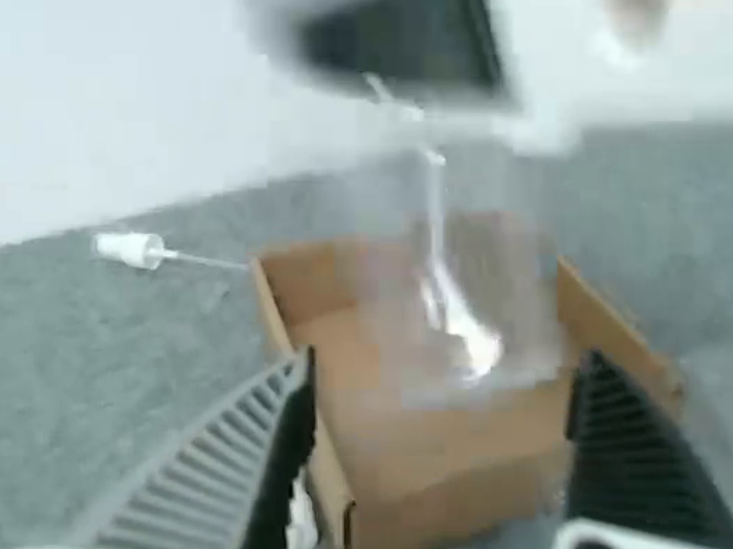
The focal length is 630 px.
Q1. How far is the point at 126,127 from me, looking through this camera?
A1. about 54.7 cm

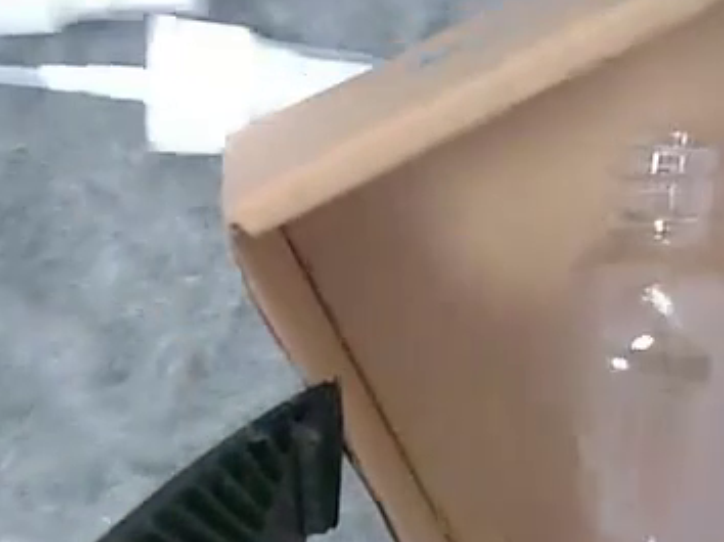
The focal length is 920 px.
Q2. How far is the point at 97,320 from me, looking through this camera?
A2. about 17.9 cm

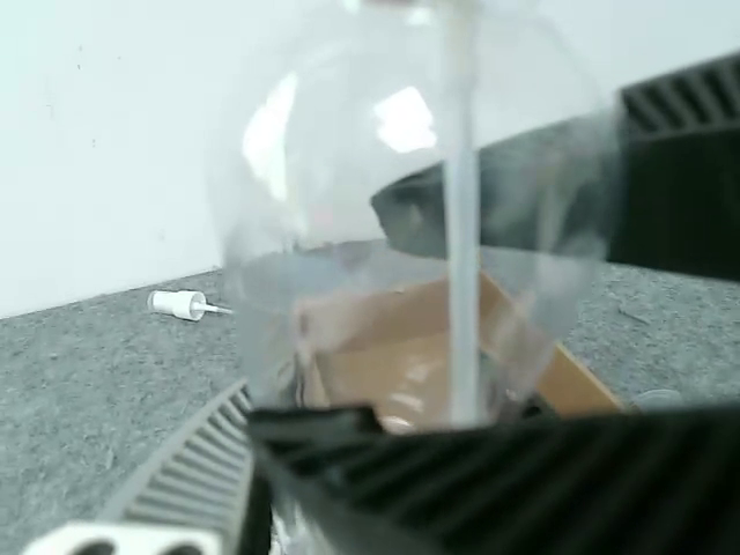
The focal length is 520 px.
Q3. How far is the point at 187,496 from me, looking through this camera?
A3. about 7.9 cm

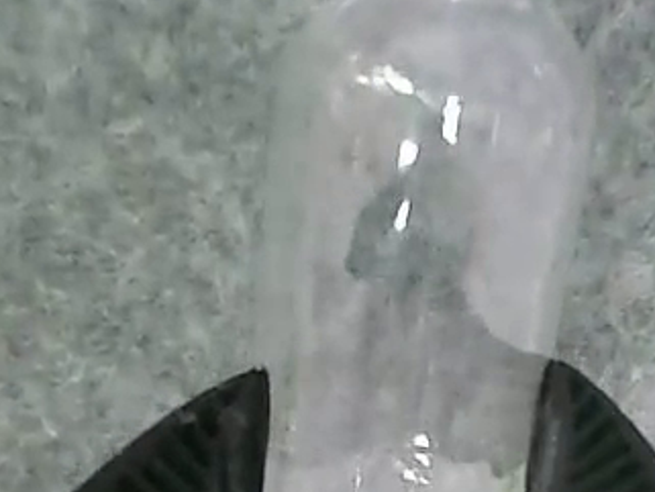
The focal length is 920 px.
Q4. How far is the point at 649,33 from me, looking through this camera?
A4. about 13.6 cm

